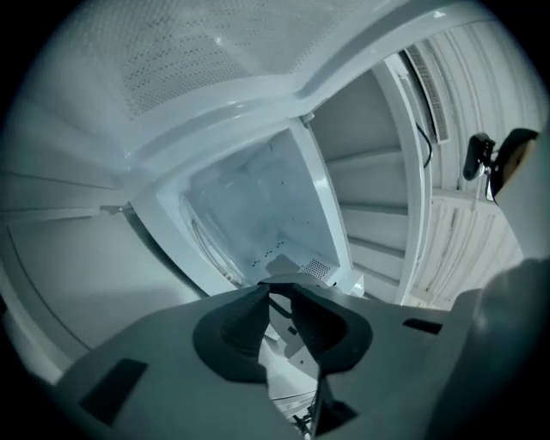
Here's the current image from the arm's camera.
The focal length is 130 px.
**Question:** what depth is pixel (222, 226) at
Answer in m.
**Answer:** The depth is 0.378 m.

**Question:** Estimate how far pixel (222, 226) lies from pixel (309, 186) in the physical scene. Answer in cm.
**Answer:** About 29.5 cm.

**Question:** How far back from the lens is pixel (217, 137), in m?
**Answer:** Estimated at 0.101 m.

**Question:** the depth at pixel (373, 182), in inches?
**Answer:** I'd say 10.4 in.

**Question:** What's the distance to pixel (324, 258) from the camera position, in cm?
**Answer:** Estimated at 29.3 cm.

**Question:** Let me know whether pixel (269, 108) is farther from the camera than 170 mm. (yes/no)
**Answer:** No.

